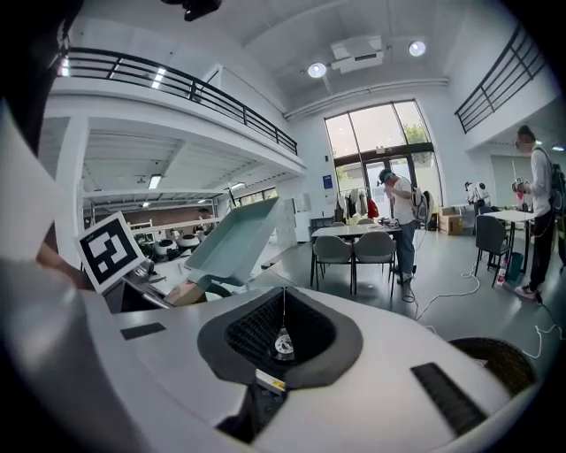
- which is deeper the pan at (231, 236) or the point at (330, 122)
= point at (330, 122)
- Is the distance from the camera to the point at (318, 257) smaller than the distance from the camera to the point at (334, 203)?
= yes
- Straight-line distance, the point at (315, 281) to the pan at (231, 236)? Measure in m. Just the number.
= 1.91
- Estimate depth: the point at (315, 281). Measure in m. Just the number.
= 1.92
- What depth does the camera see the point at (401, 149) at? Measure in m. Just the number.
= 3.19
